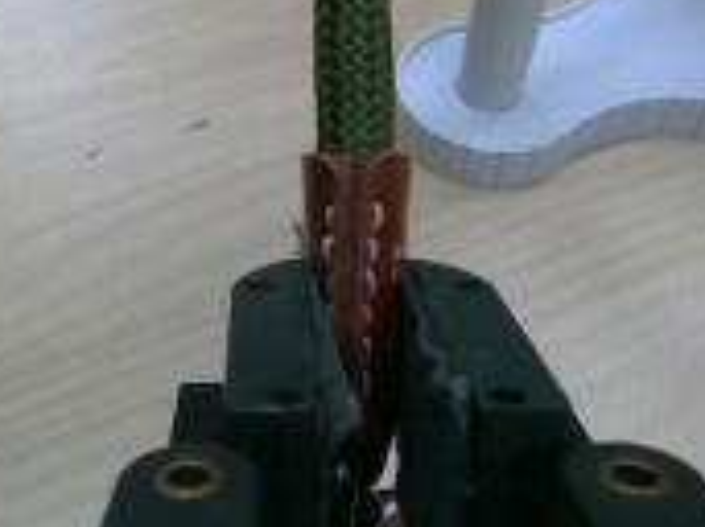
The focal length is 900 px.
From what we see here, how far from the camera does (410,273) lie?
0.106 m

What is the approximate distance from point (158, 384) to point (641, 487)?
173 mm

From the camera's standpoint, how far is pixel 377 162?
0.097 metres

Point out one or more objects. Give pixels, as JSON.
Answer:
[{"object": "green braided-cord keychain", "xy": [356, 6]}]

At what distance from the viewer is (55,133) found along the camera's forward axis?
0.891 ft

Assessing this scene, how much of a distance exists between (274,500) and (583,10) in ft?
0.840

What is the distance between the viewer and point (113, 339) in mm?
233

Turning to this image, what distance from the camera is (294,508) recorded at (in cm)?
7.7

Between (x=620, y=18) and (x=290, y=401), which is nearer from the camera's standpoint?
(x=290, y=401)

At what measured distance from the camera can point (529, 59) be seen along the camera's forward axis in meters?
0.262

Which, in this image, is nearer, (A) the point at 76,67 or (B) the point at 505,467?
(B) the point at 505,467

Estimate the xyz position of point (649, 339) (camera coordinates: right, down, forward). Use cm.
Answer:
(7.9, 2.1, 24.6)

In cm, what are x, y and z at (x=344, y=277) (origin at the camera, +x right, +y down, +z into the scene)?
(-0.1, 0.2, 10.0)

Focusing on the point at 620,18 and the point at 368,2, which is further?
the point at 620,18

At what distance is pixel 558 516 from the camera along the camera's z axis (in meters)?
0.072

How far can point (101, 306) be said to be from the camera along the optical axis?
23.8 cm

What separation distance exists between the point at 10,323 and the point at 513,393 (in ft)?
0.610
